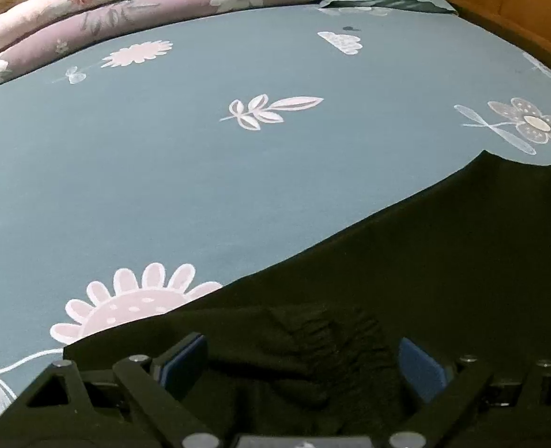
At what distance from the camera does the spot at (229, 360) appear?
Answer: 185 mm
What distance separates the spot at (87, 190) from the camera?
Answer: 335 mm
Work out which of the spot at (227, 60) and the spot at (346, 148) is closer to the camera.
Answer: the spot at (346, 148)
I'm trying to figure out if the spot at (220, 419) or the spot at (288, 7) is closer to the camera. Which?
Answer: the spot at (220, 419)
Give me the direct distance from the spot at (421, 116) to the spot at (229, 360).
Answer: 368 mm
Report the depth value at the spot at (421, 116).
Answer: 401 mm
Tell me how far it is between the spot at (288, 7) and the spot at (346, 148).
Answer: 676 mm
